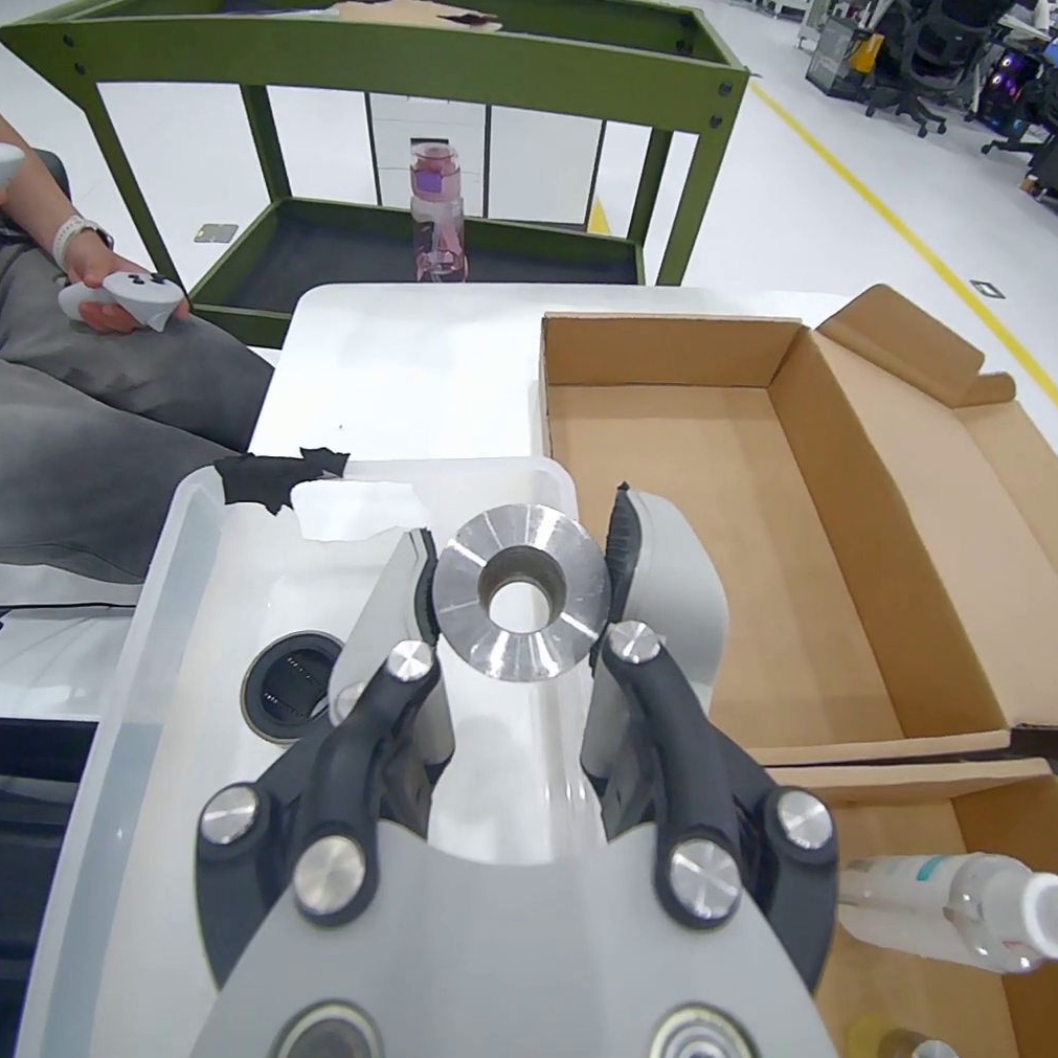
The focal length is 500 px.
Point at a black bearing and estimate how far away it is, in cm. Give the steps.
Location: (289, 687)
Edge pixels: (271, 743), (300, 632)
Size in pixels = sqrt((300 - 271)**2 + (743 - 632)**2) = 115 px
Actual size ~ 4.9 cm
Distance = focal length * actual size / size in pixels = 500 * 4.9 / 115 = 21.3 cm
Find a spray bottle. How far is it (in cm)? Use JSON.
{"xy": [975, 906], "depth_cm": 16.0}
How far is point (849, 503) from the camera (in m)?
0.339
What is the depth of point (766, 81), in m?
3.174
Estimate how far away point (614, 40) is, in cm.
65.0
